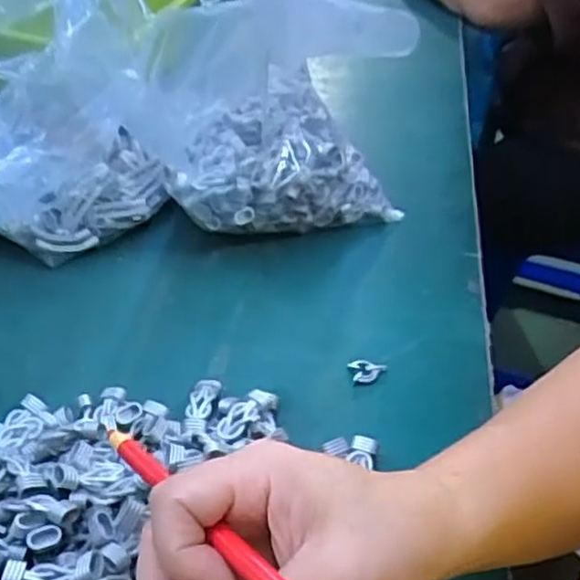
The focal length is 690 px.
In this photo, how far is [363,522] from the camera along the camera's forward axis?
0.750 ft

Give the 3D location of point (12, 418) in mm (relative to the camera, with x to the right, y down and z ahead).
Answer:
(-162, 75, 382)

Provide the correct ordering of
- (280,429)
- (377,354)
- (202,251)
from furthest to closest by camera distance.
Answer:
(202,251)
(377,354)
(280,429)

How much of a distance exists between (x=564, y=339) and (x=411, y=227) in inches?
38.51

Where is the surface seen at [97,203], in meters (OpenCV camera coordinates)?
(-0.147, -0.063, 0.524)

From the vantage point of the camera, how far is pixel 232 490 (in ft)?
0.739

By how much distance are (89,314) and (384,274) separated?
0.211 m

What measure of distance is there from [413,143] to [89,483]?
433 mm

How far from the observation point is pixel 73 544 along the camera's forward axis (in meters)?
0.312

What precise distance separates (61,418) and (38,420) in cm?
1.3

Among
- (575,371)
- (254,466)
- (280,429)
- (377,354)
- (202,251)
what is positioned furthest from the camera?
(202,251)

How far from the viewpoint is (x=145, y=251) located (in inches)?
20.45

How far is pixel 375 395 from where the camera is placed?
43.0cm

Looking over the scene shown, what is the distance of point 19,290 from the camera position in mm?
476

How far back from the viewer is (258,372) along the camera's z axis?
43.5cm

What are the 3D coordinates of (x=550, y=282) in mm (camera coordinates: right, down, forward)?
(519, -4, 1467)

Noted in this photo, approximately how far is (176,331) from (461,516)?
0.864 feet

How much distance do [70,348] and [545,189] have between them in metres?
0.727

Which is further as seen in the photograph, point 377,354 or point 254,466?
point 377,354

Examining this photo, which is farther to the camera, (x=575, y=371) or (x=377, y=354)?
(x=377, y=354)

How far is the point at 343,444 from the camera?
1.263 ft

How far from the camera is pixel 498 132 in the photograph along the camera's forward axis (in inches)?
42.61
